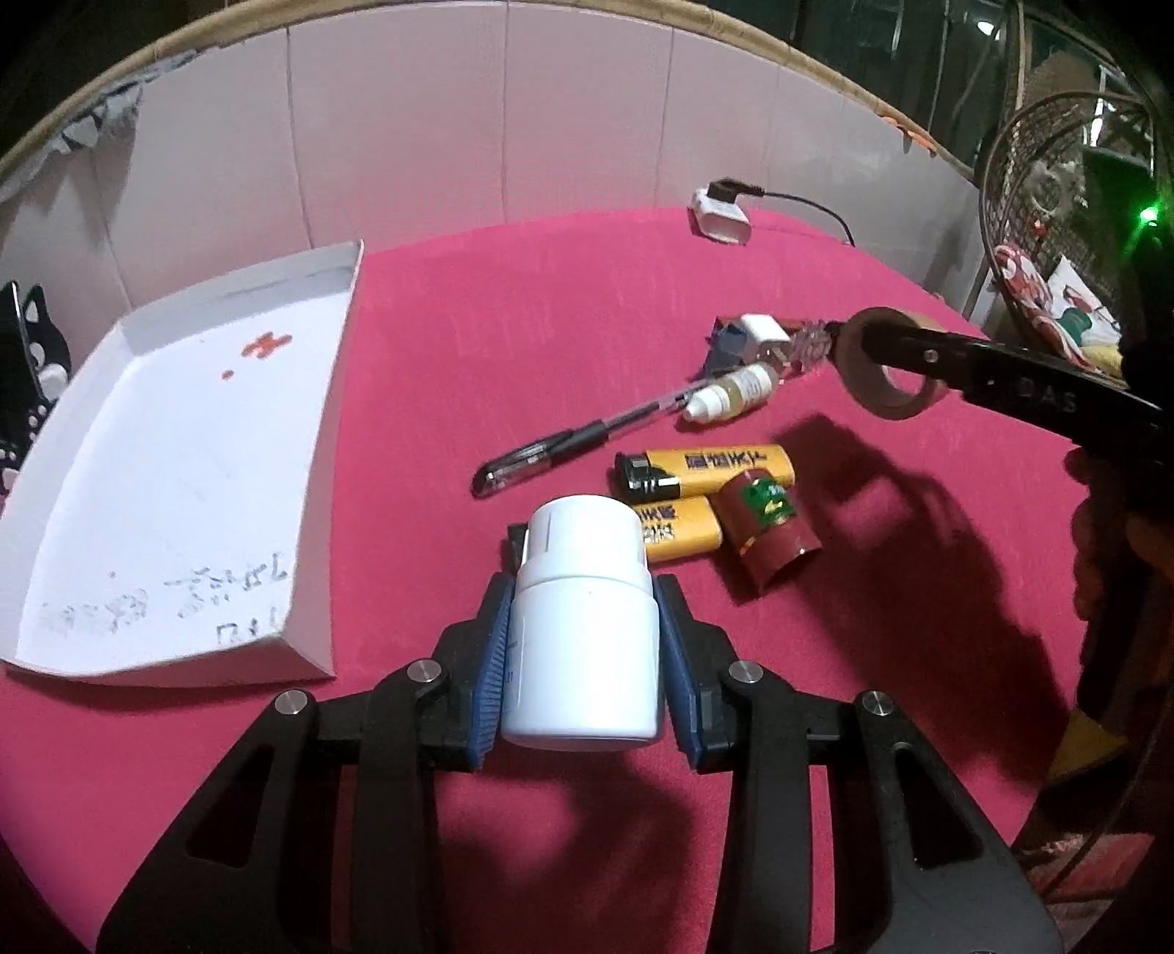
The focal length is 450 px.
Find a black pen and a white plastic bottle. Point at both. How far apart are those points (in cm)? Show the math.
Black pen: at (566, 450), depth ≈ 19.2 cm
White plastic bottle: at (584, 632), depth ≈ 8.5 cm
Gap across the image ≈ 4.3 cm
Depth gap = 19.2 − 8.5 = 10.7 cm
Total distance = √(gap across the image² + depth gap²) = √(4.3² + 10.7²) = 11.5 cm
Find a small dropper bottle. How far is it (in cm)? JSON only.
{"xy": [731, 388], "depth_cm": 21.0}
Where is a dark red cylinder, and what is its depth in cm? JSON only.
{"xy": [767, 531], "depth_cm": 15.1}
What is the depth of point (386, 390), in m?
0.223
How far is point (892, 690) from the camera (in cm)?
13.0
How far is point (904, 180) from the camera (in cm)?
64.6
